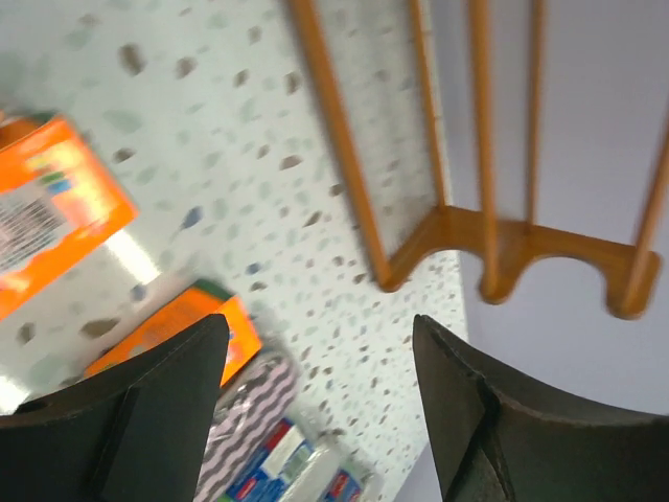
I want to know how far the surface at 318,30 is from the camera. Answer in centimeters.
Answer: Approximately 35.8 centimeters.
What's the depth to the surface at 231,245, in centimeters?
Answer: Approximately 37.9 centimeters.
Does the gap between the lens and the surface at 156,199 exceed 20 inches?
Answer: No.
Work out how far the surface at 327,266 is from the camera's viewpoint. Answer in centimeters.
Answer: Approximately 49.9 centimeters.
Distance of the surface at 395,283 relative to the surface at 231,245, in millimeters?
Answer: Approximately 261 millimeters.
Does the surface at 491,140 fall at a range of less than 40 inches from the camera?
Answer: Yes.
